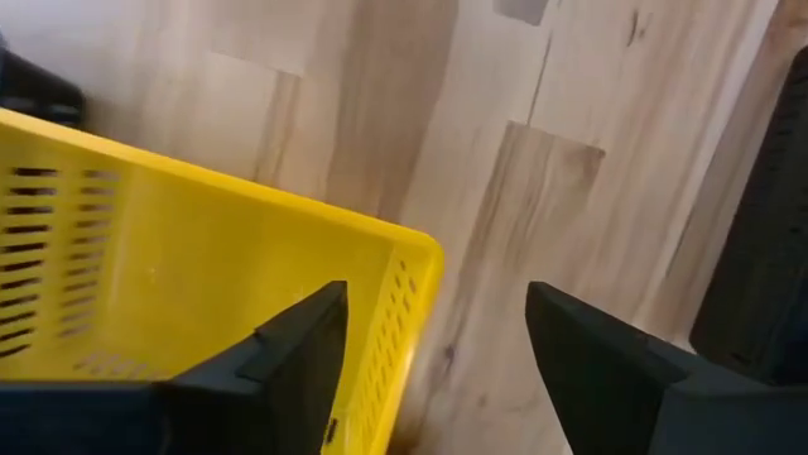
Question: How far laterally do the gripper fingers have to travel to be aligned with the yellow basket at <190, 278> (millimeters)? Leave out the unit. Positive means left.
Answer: +112

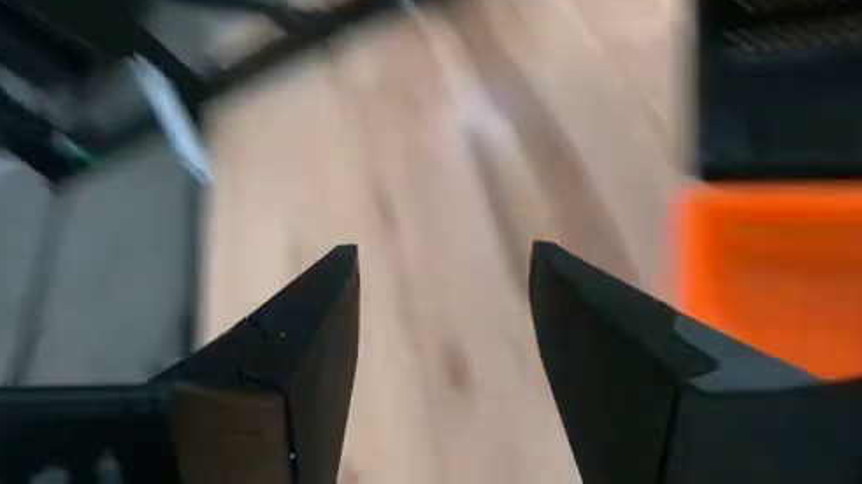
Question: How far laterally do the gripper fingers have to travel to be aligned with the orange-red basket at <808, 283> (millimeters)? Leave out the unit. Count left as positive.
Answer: -164

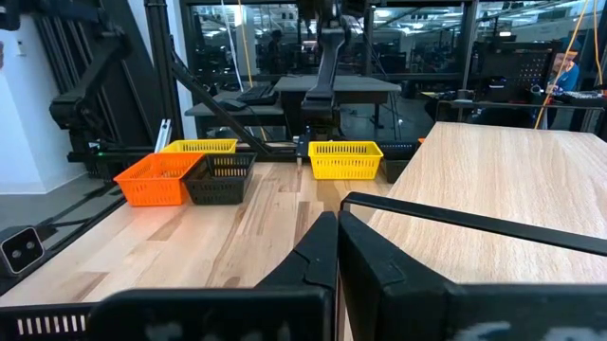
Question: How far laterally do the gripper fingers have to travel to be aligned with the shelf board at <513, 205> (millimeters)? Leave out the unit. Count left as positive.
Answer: -138

